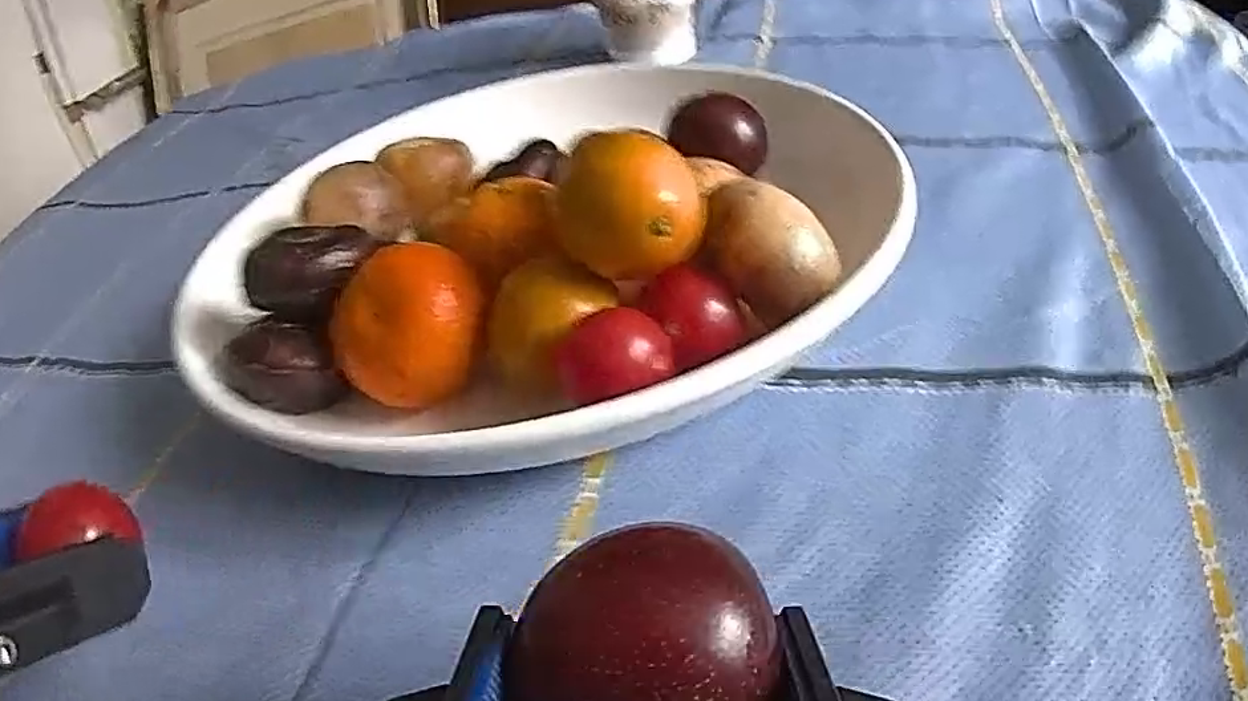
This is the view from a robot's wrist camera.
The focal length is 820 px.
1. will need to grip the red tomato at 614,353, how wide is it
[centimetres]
Maybe 2.8 centimetres.
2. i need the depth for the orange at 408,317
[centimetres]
The camera is 20.7 centimetres from the orange at 408,317.
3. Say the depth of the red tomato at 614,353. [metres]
Somewhere near 0.187 metres.
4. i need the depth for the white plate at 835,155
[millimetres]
The depth is 286 millimetres.
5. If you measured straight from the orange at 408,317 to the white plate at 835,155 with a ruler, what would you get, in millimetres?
Somewhere around 170 millimetres.
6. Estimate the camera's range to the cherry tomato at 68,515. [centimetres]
Approximately 13.7 centimetres.
